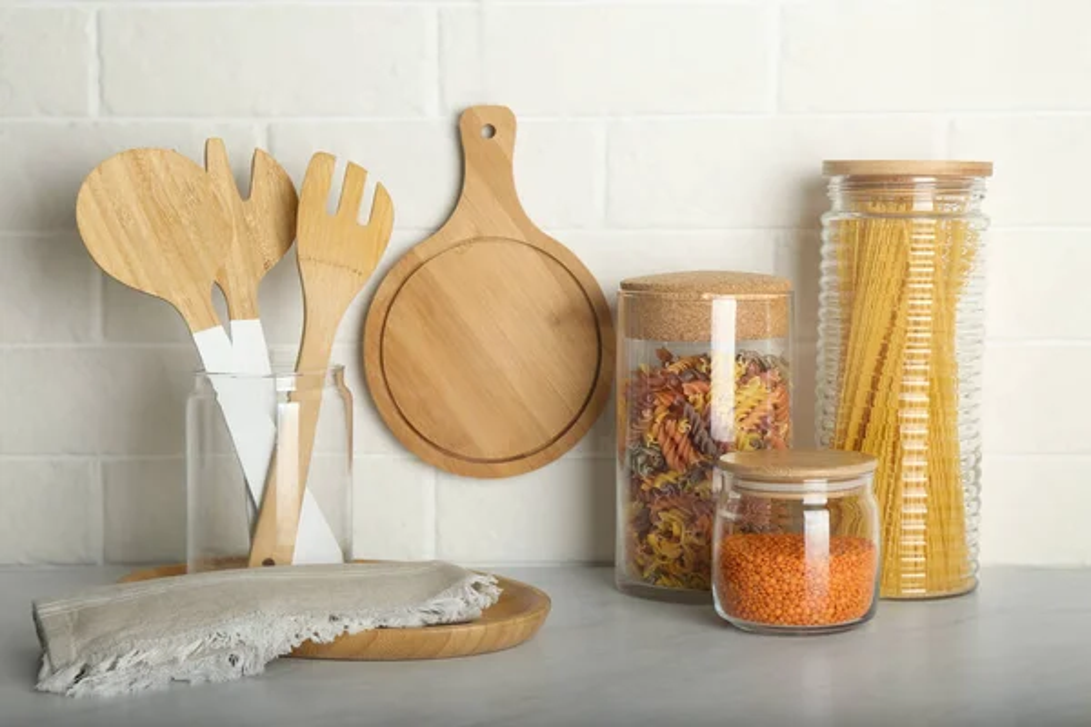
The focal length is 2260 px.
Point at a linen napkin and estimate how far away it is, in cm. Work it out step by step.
Location: (235, 620)
Edge pixels: (42, 649), (493, 580)
Apparent size = √((493 − 42)² + (649 − 580)²) = 456 px
Actual size ≈ 27.4 cm
Depth = focal length × actual size / apparent size = 2260 × 27.4 / 456 = 135.8 cm
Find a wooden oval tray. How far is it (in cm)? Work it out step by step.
Location: (424, 640)
Edge pixels: (122, 582), (537, 629)
Apparent size = √((537 − 122)² + (629 − 582)²) = 418 px
Actual size ≈ 25.5 cm
Depth = focal length × actual size / apparent size = 2260 × 25.5 / 418 = 137.9 cm
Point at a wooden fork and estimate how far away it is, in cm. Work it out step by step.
Location: (322, 313)
Edge pixels: (271, 564), (351, 164)
Apparent size = √((351 − 271)² + (564 − 164)²) = 408 px
Actual size ≈ 28.2 cm
Depth = focal length × actual size / apparent size = 2260 × 28.2 / 408 = 156.2 cm
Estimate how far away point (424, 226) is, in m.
1.634
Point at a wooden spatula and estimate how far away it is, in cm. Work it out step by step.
Location: (246, 324)
Edge pixels: (220, 139), (293, 560)
Apparent size = √((293 − 220)² + (560 − 139)²) = 427 px
Actual size ≈ 29.6 cm
Depth = focal length × actual size / apparent size = 2260 × 29.6 / 427 = 156.7 cm
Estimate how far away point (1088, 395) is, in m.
1.631
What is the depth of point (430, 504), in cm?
165.3
